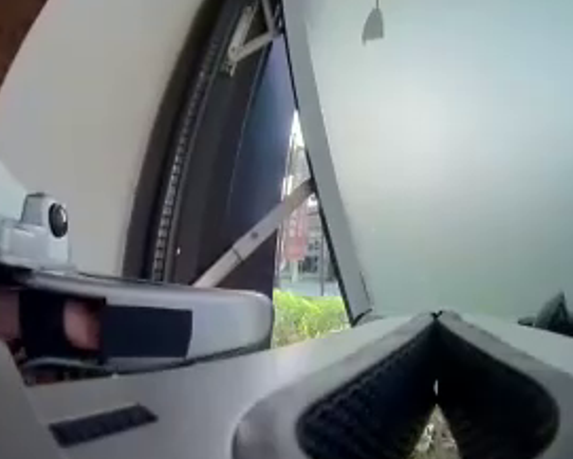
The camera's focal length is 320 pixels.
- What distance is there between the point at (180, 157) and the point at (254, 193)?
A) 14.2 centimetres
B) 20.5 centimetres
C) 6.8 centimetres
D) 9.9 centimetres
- A) 14.2 centimetres
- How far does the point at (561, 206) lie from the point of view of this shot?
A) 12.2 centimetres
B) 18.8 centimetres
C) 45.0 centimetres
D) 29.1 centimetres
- D) 29.1 centimetres
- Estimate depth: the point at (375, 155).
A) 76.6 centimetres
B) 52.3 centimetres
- B) 52.3 centimetres
